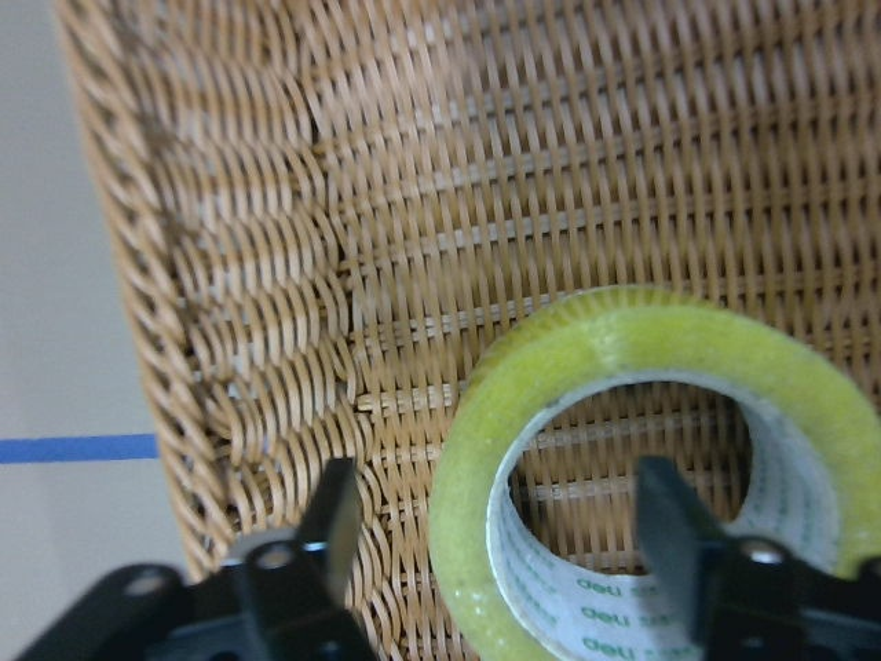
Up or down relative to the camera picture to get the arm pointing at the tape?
down
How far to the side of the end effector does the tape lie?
right by 0.6 centimetres
